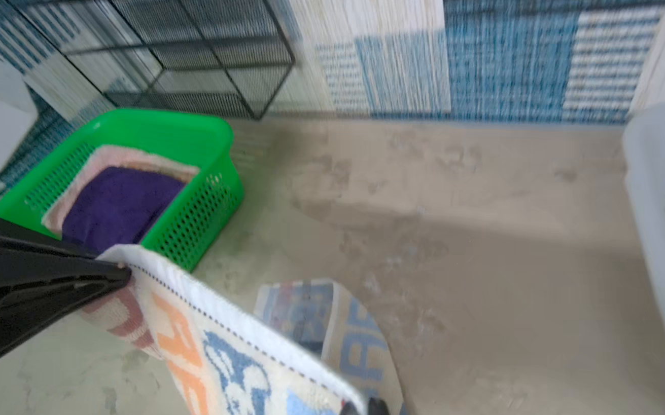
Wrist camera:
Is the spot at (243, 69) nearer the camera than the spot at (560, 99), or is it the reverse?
The spot at (560, 99).
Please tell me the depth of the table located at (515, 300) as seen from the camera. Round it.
12 inches.
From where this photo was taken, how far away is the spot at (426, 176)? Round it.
17 inches.
